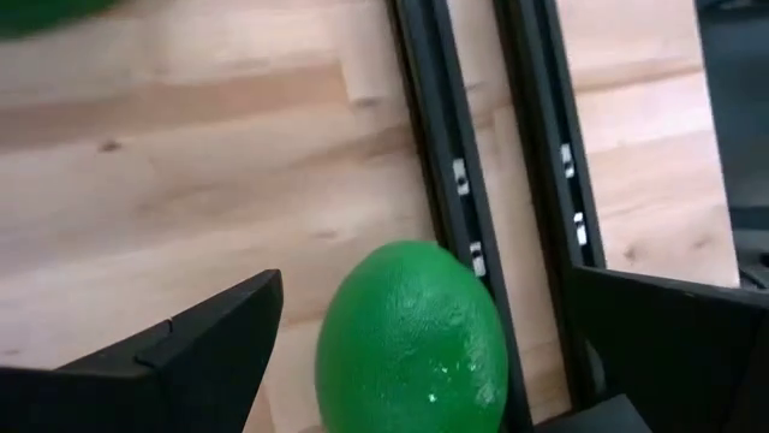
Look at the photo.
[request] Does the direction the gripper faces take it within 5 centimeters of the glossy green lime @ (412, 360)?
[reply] Yes
